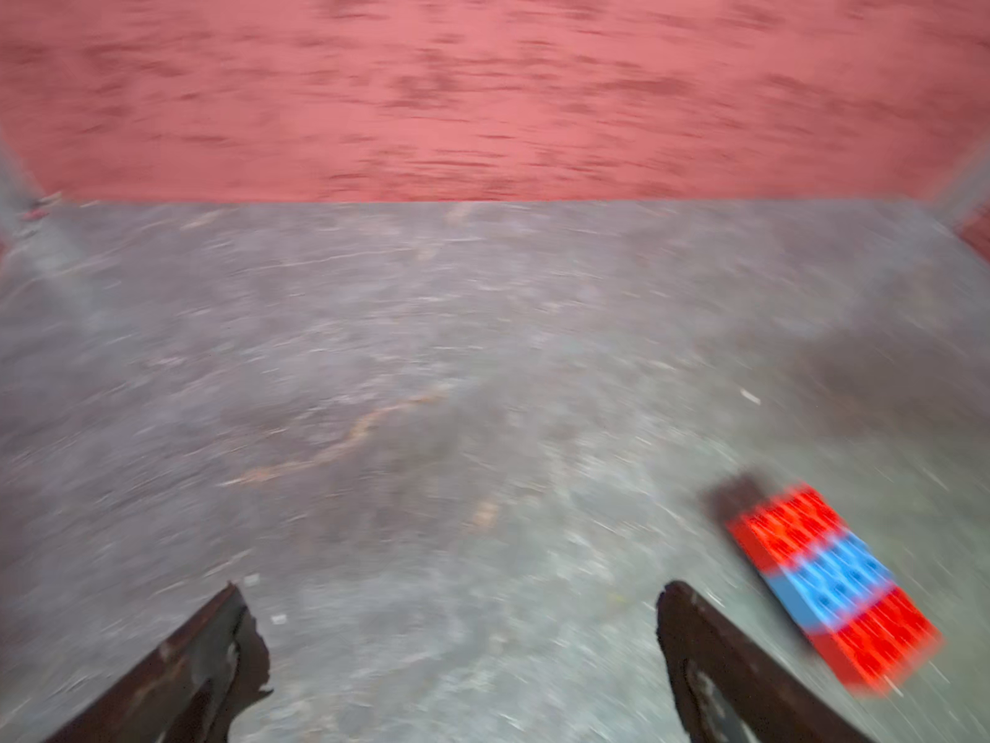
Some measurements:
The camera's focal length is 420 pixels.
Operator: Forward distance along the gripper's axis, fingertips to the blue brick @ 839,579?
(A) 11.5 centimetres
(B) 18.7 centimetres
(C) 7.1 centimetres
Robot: (A) 11.5 centimetres
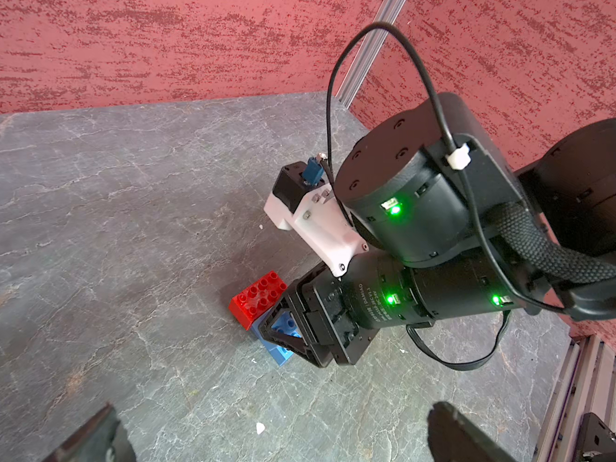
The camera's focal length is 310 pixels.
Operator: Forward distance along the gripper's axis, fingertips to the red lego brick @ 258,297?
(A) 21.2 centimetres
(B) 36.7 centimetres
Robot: (A) 21.2 centimetres
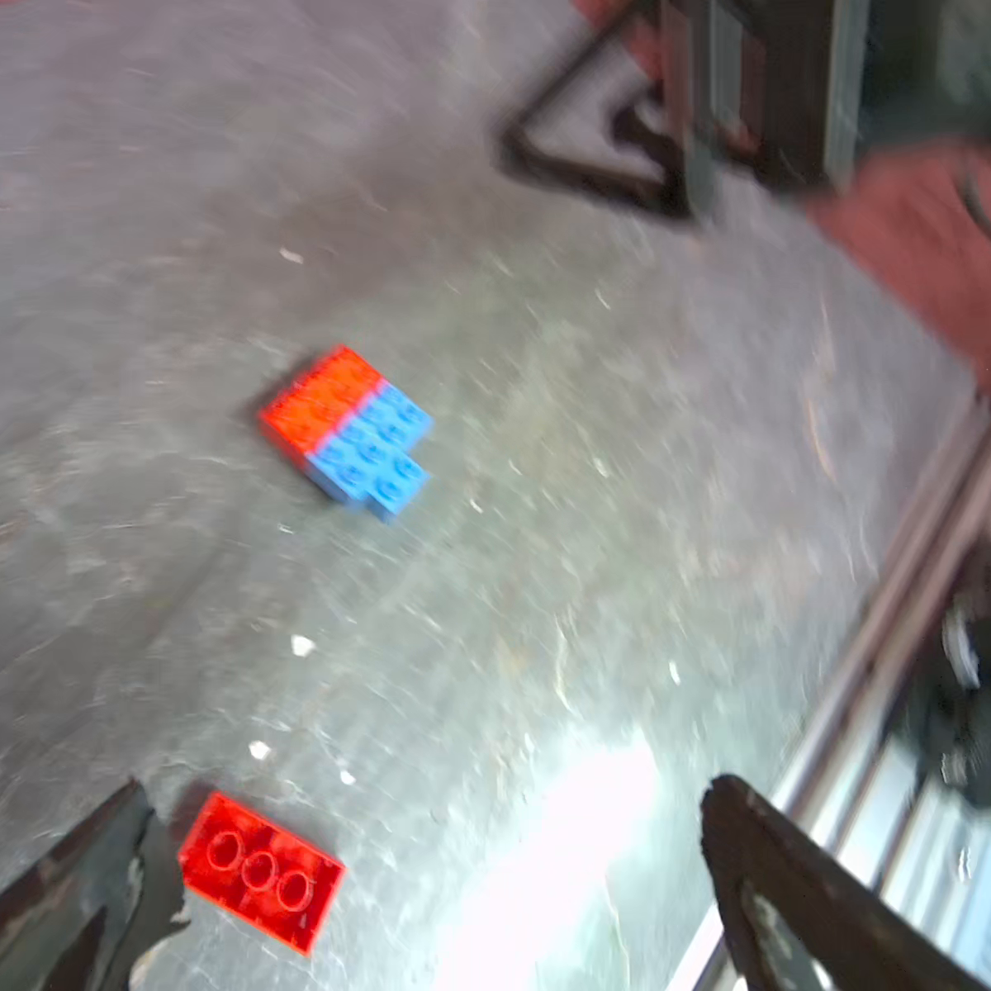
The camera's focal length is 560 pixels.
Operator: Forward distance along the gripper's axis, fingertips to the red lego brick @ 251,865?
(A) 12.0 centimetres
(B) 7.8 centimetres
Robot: (B) 7.8 centimetres
